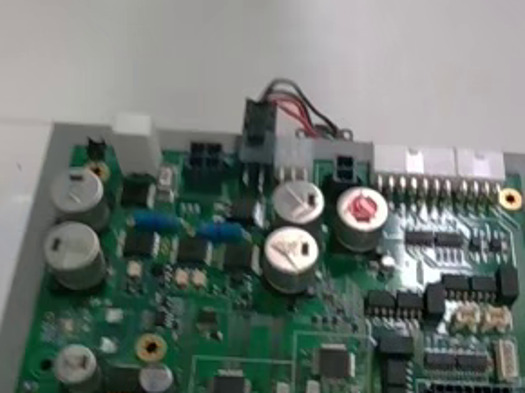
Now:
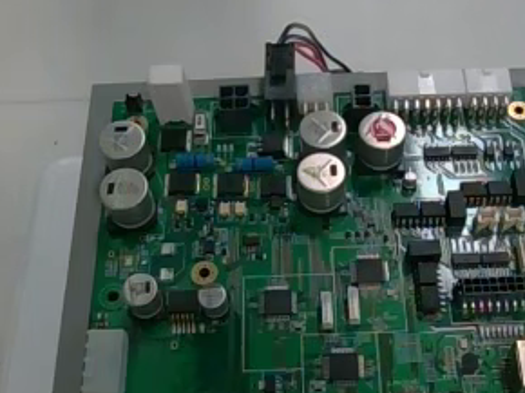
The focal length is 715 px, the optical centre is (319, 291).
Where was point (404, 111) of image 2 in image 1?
[388, 188]
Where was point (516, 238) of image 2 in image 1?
[497, 341]
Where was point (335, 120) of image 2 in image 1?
[313, 193]
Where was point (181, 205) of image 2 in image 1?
[135, 268]
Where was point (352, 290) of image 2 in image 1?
[312, 384]
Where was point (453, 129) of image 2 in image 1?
[439, 213]
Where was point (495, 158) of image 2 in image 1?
[480, 249]
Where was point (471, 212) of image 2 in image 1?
[450, 307]
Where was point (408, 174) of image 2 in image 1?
[386, 258]
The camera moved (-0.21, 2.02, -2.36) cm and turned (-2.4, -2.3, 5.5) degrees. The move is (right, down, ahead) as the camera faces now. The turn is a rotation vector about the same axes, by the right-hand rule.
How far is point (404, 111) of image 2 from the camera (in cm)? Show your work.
In image 1: (388, 188)
Lens distortion: small
Corrected for the turn = (388, 188) rotated by (2.4, 2.3, -5.5) degrees = (406, 149)
Shift in y = 149 - 111 = 38 px
Pixels from centre = 149 - 291 = -142 px
Depth = (focal length * move down - pixels from centre * move ahead) / shift = (715 * 2.02 - (-142) * (-2.36)) / 38 = (1444.3 - 335.12) / 38 = 1109.18 / 38 = 29.2 cm
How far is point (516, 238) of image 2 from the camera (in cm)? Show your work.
In image 1: (497, 341)
Lens distortion: small
Corrected for the turn = (497, 341) rotated by (2.4, 2.3, -5.5) degrees = (530, 293)
Shift in y = 293 - 238 = 55 px
Pixels from centre = 293 - 291 = 2 px
Depth = (focal length * move down - pixels from centre * move ahead) / shift = (715 * 2.02 - 2 * (-2.36)) / 55 = (1444.3 - (-4.72)) / 55 = 1449.02 / 55 = 26.3 cm
